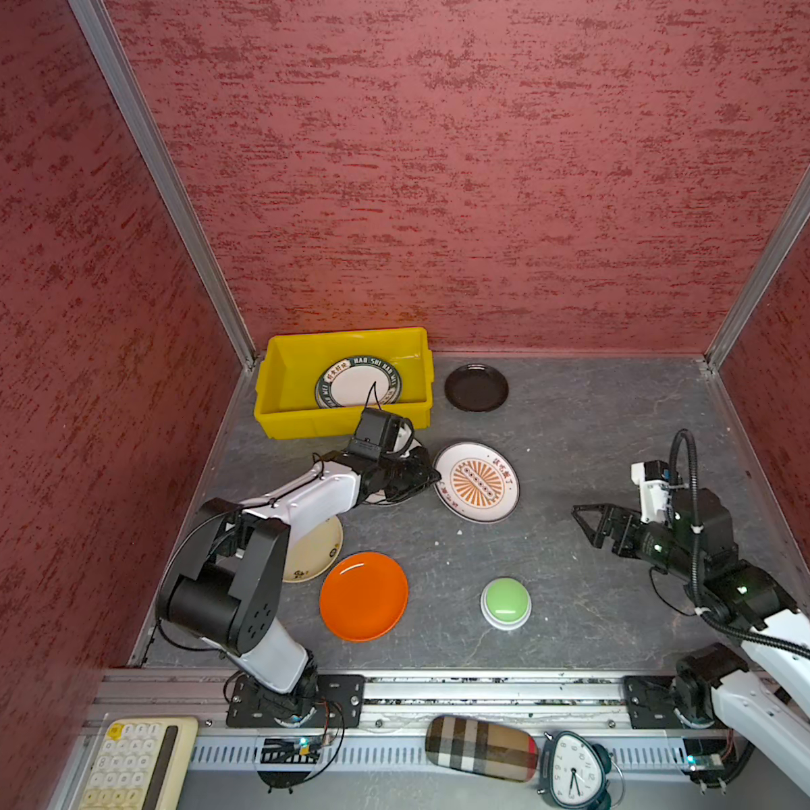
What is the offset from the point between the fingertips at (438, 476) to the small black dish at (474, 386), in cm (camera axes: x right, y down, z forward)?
7.6, -17.9, 24.1
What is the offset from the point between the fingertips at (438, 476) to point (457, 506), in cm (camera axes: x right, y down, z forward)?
3.7, 5.2, -2.0
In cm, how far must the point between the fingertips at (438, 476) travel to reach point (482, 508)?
10.4
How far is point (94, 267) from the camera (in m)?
0.757
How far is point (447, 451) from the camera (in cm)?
96.5
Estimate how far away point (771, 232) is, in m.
1.026
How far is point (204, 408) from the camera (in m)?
1.086
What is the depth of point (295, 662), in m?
0.636
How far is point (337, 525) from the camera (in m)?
0.928
